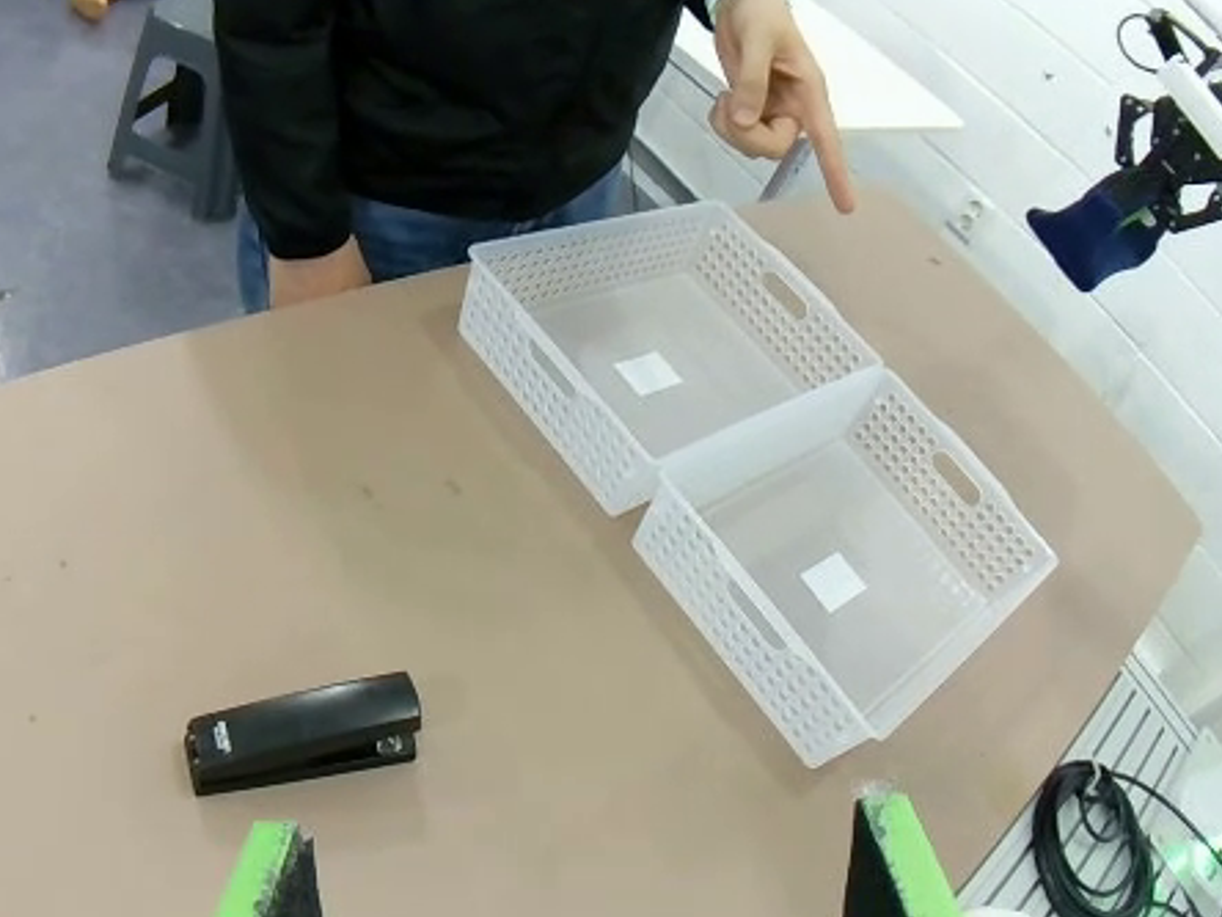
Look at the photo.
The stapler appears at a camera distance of 46.5 cm.
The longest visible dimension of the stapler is 11.6 cm.
